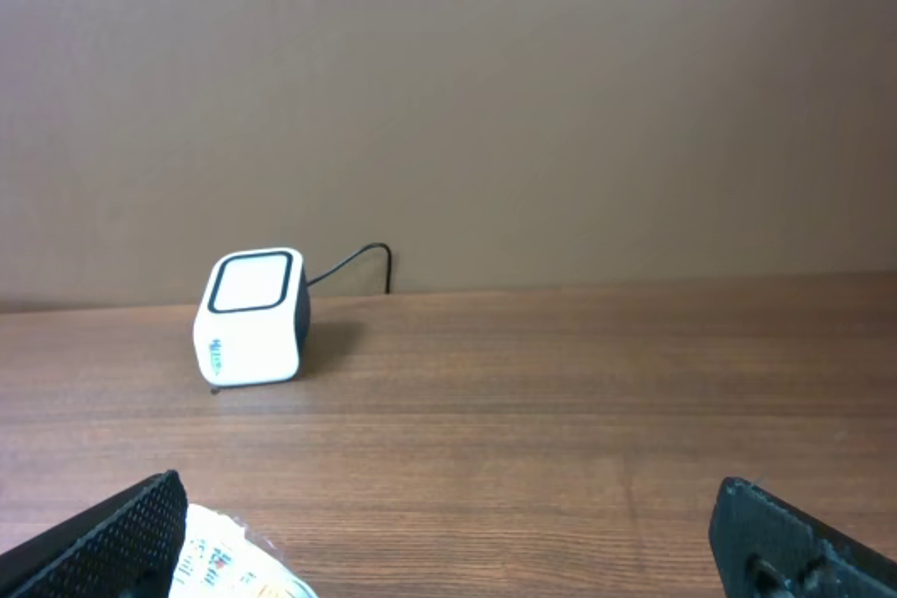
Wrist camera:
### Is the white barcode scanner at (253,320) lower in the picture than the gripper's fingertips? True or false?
False.

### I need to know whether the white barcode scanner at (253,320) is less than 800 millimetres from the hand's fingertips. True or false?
True.

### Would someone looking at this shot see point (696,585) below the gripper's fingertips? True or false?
True.

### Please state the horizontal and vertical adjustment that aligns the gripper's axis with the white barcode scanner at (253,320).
Left 171 millimetres, down 140 millimetres.

